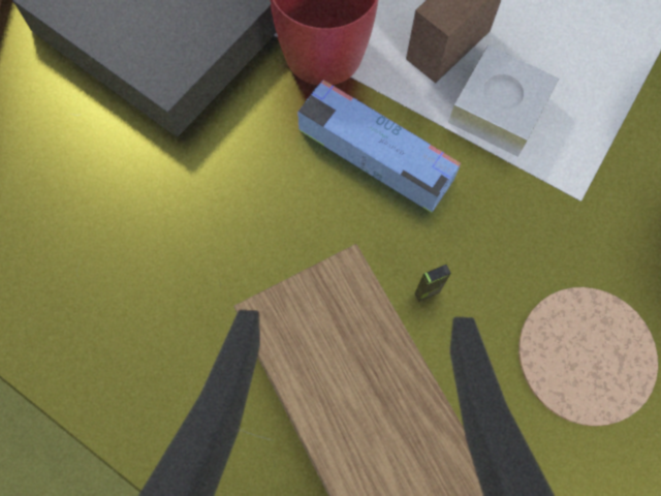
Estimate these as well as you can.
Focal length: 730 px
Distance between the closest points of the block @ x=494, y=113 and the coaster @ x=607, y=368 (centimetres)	11.4
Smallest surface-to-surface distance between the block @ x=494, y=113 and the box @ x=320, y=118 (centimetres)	4.1
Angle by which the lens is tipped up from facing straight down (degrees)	19
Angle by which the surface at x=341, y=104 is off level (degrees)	0
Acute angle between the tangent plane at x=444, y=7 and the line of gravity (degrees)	90
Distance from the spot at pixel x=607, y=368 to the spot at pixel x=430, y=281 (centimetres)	15.0
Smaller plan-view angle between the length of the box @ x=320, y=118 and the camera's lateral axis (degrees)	34
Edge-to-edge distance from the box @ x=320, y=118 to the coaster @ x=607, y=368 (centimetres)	10.6
